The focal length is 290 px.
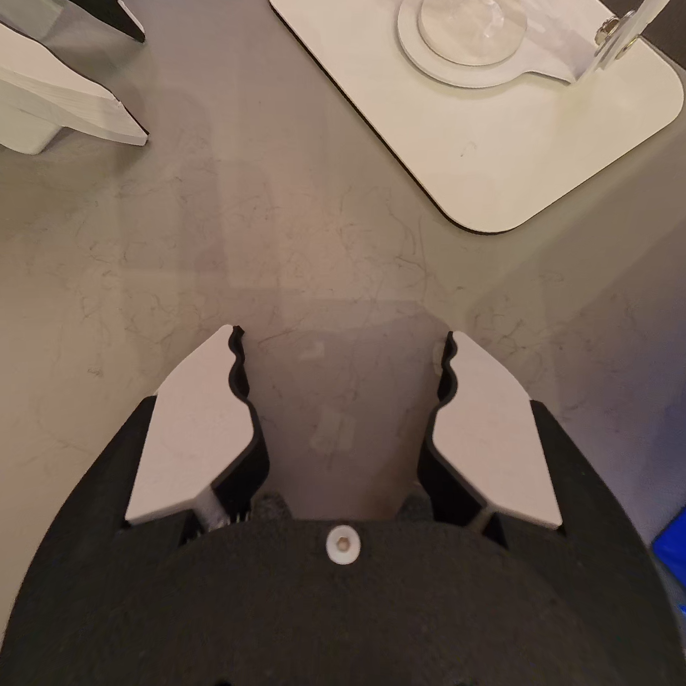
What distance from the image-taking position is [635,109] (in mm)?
164

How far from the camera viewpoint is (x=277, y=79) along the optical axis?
171mm

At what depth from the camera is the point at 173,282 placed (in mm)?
147

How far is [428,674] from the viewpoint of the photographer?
0.038 meters

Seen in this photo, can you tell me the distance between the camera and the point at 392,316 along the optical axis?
0.145 metres

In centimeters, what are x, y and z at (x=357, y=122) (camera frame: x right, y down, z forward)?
(0.8, -12.7, 16.6)

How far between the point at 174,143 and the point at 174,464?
0.178 m

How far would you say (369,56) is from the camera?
170mm

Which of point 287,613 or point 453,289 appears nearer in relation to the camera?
point 287,613

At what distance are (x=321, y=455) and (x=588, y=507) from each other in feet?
0.316

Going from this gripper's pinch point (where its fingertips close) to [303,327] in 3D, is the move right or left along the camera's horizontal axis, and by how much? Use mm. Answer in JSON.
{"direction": "left", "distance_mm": 21}

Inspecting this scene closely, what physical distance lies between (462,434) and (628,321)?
0.448 ft

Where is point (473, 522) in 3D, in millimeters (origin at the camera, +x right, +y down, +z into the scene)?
(29, 40, 64)

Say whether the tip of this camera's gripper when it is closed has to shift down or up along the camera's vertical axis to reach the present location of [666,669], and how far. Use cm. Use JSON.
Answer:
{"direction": "down", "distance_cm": 5.4}

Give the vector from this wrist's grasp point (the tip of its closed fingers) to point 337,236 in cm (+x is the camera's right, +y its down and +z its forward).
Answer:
(-0.4, -4.9, 0.8)

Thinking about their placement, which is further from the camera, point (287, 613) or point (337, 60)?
point (337, 60)

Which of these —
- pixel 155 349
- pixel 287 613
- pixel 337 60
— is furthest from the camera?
pixel 337 60

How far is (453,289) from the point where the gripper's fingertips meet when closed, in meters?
0.059

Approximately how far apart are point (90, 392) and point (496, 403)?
0.172 m

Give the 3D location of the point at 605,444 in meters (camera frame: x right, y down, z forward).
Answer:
(0.122, 0.047, 0.134)

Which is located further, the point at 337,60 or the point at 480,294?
the point at 337,60

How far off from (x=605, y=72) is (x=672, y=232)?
4.03 inches

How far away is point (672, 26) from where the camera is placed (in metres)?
0.180

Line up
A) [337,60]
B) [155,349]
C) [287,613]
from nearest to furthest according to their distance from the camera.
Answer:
[287,613], [155,349], [337,60]

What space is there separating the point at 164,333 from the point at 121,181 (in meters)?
0.091

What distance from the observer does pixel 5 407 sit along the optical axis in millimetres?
134

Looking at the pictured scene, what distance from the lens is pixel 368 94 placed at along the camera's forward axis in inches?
6.50
